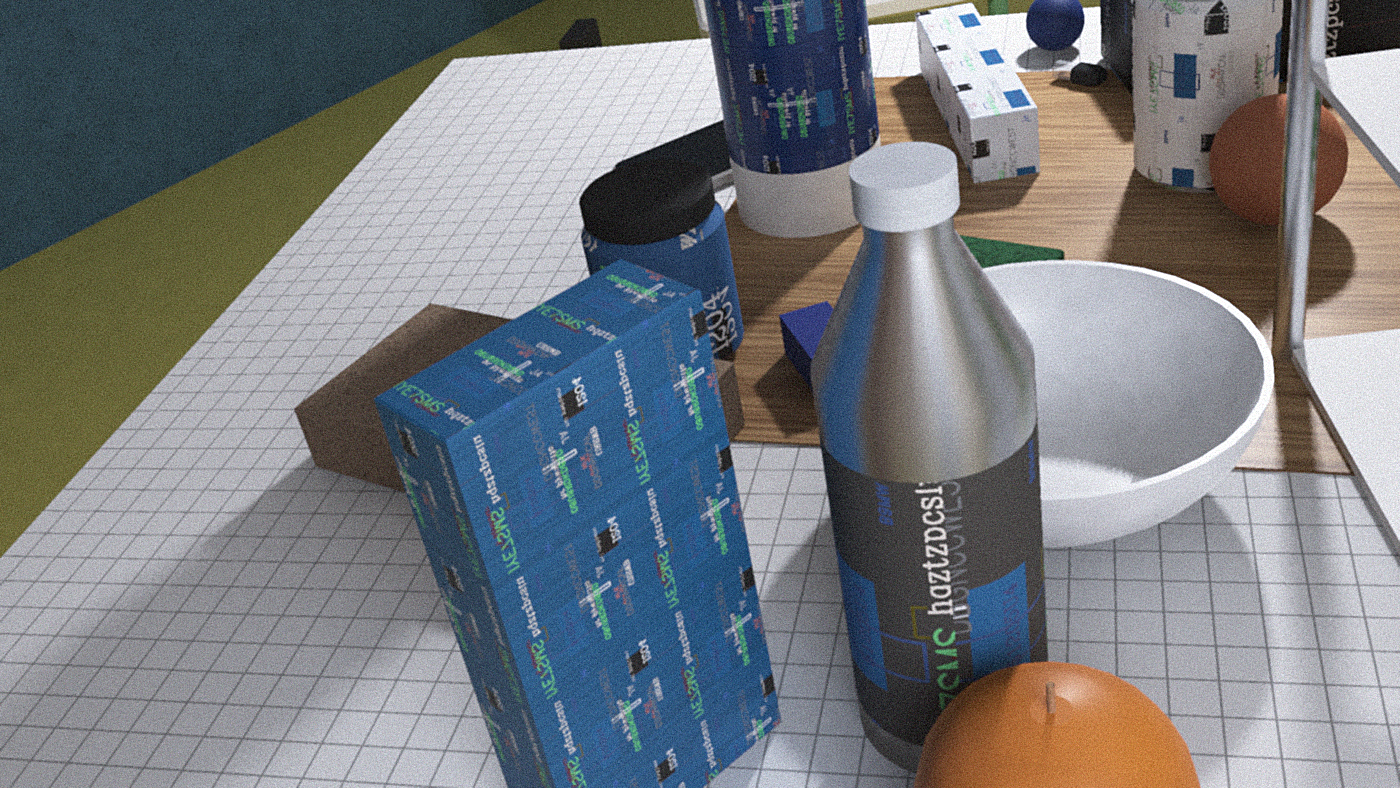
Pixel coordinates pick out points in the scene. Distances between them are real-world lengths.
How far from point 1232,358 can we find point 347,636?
38.5cm

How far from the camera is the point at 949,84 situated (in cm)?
89.0

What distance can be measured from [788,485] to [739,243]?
0.769 ft

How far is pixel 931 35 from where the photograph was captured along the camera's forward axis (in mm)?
952

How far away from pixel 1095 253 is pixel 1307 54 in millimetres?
198

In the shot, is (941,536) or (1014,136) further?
(1014,136)

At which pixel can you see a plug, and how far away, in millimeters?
[1080, 73], 941 millimeters

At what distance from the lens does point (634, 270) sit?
0.447 metres

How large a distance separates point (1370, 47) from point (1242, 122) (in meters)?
0.223

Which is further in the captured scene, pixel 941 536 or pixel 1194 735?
pixel 1194 735

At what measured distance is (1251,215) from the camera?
2.447 feet

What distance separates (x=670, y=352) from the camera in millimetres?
431

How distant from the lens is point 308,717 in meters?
0.574

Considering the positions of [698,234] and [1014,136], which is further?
[1014,136]

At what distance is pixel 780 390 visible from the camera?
709 millimetres

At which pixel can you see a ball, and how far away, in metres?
(1259, 159), 0.724 metres

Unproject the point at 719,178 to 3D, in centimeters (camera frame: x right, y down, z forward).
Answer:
(1.2, -13.4, 90.7)

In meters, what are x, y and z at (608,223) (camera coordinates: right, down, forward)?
(-0.043, -0.080, 0.684)

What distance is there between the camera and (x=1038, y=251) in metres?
0.725
